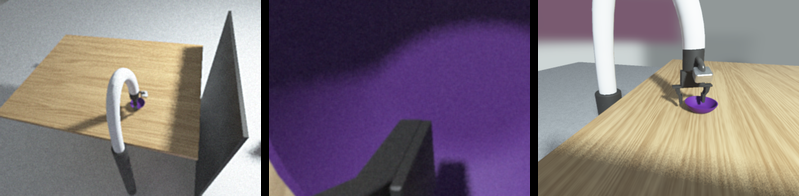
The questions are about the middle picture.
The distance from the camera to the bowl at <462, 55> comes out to 11.0 centimetres.
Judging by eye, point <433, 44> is 11.1 centimetres from the camera.
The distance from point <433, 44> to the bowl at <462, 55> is 0.9 centimetres.
